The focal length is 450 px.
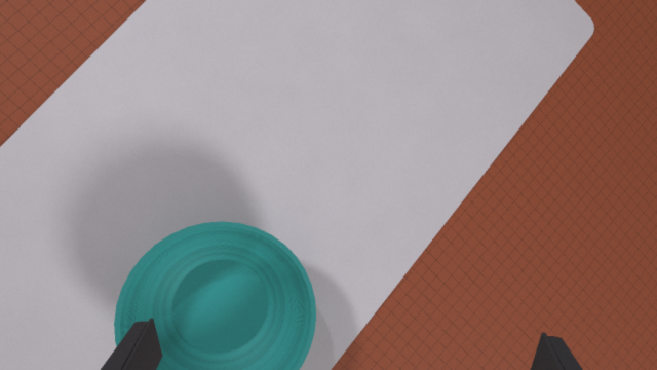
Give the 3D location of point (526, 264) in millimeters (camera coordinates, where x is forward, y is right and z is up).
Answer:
(344, 151, -61)

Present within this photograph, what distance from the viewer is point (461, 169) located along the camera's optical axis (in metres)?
0.333

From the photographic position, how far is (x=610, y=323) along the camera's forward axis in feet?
1.179

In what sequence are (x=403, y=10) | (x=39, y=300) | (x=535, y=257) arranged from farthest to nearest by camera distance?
(x=535, y=257) > (x=403, y=10) > (x=39, y=300)

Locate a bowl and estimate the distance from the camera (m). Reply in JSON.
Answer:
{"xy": [222, 300], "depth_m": 0.293}

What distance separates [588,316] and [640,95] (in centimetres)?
18.3

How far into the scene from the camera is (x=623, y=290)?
362mm

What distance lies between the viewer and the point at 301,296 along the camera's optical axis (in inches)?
11.07

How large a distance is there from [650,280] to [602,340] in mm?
65

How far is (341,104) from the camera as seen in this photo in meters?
0.315

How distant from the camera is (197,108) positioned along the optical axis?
0.295 m

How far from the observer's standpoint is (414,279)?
325mm

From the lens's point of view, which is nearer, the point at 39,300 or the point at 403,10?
the point at 39,300

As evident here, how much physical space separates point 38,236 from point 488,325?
1.020 ft

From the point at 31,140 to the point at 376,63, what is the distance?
0.227m

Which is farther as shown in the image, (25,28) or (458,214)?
(458,214)

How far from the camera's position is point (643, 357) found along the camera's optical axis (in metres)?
0.365

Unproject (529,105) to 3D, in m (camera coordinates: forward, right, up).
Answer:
(0.345, 0.154, 0.061)
